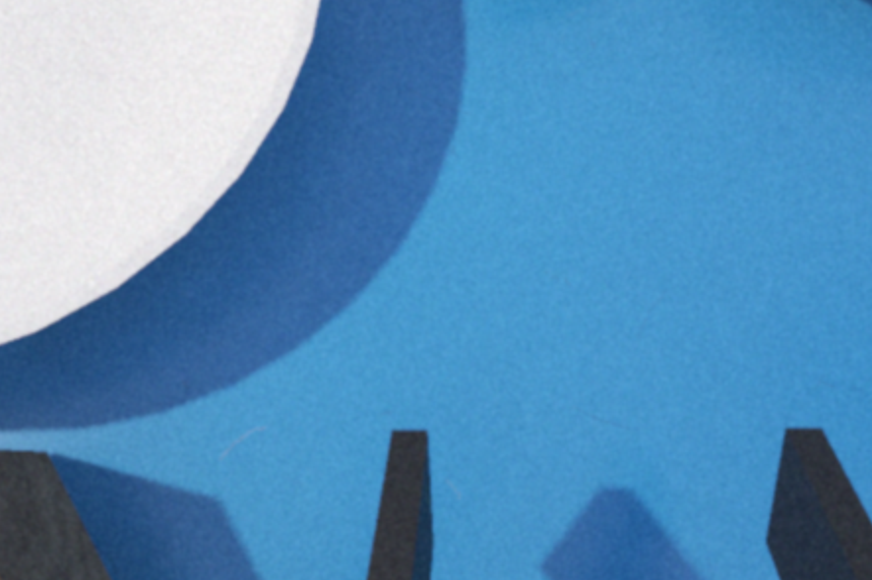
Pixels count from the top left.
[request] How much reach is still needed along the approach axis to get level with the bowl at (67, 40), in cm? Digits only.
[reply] 7.8
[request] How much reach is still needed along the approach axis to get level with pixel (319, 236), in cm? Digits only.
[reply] 5.9
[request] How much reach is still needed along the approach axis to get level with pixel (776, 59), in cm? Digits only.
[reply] 9.5
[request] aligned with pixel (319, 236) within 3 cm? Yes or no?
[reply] no
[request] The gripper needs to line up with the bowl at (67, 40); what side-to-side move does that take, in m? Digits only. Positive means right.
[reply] -0.108
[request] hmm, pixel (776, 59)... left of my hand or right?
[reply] right
